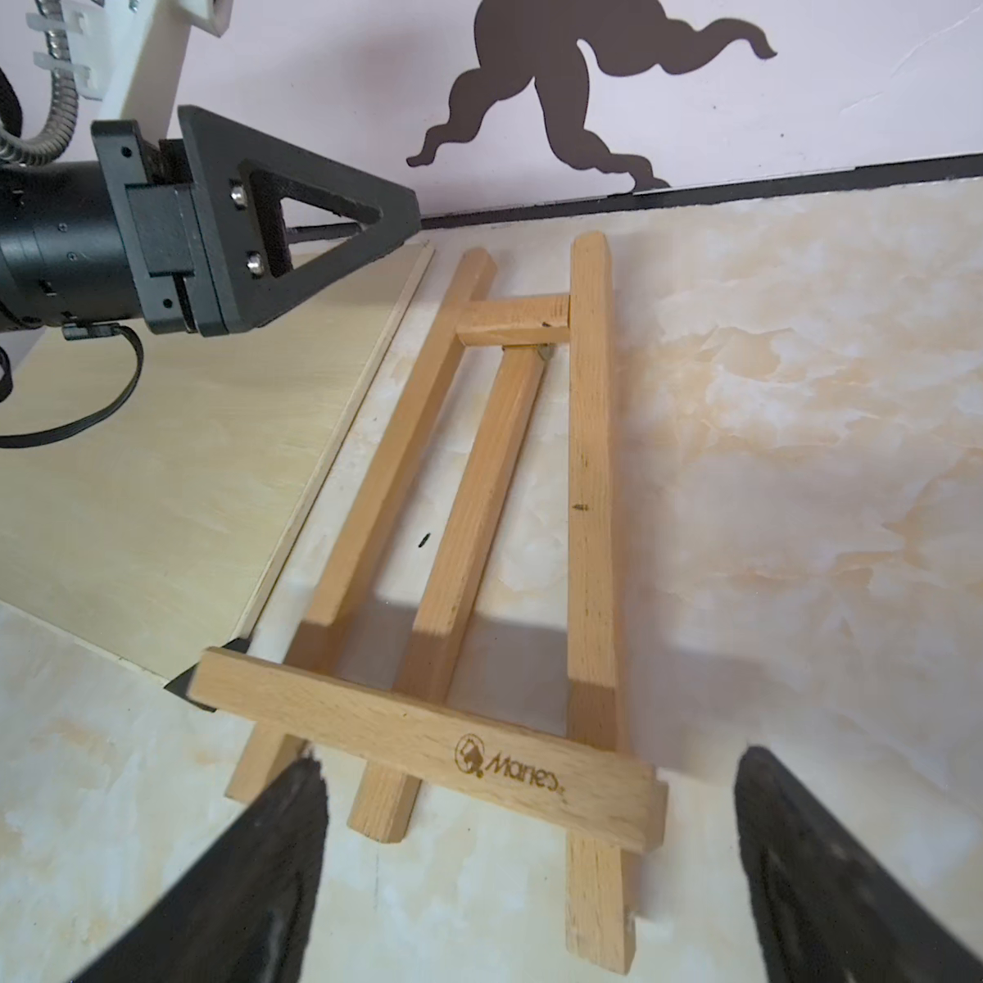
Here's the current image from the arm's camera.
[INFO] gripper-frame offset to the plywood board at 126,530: Left by 27.4 cm, down by 11.0 cm, forward by 25.1 cm
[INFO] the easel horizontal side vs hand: Right
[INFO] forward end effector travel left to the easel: 4.5 cm
